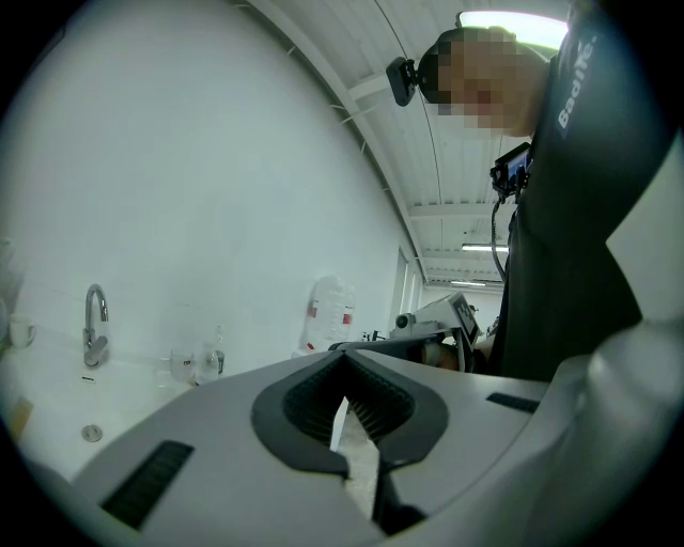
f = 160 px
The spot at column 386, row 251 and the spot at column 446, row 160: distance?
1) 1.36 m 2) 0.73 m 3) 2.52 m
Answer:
1
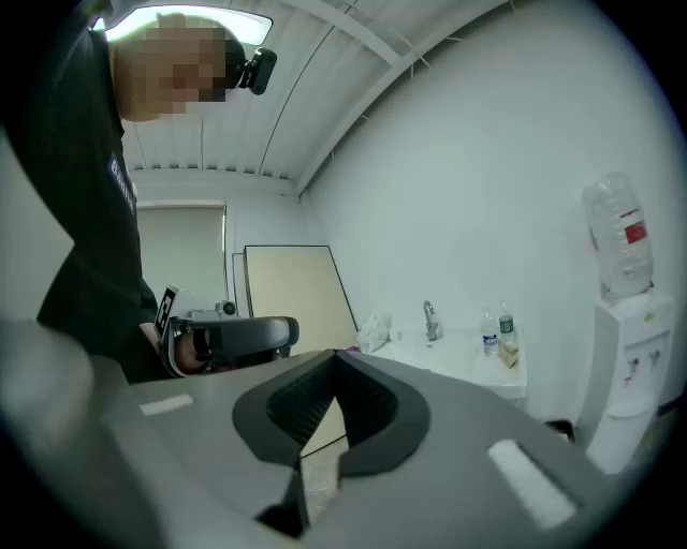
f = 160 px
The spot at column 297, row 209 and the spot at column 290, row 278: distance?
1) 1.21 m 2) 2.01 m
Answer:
1
